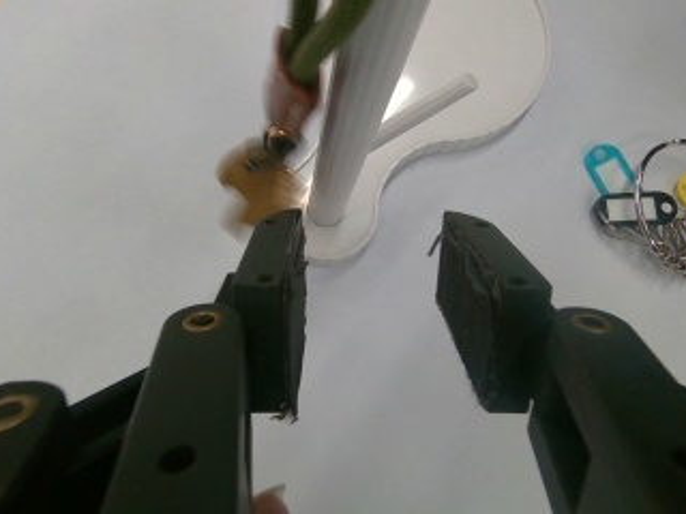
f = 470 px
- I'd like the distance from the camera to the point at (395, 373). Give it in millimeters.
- 253 millimeters
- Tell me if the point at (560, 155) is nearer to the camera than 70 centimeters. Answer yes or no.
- yes
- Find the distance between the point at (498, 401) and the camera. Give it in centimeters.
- 8.4 centimeters
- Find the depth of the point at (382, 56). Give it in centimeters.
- 12.0 centimeters
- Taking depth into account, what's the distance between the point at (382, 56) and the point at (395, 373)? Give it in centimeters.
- 17.7 centimeters
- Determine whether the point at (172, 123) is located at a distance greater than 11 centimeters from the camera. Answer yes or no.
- yes
